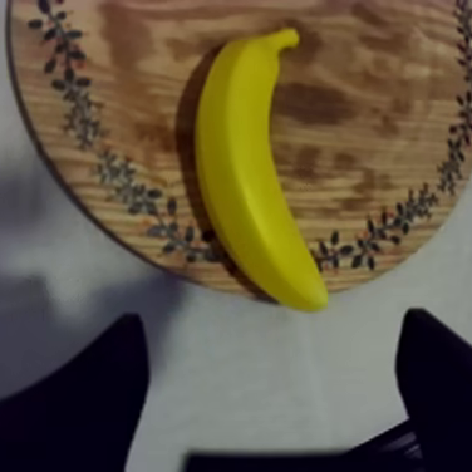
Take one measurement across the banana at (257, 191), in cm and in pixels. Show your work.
Actual size: about 13.3 cm
Opposite edges: (240, 39), (269, 293)
Apparent size = sqrt((269 - 240)^2 + (293 - 39)^2) = 256 px
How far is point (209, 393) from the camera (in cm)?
26.7
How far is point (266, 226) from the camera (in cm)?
22.5
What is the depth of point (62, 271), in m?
0.233
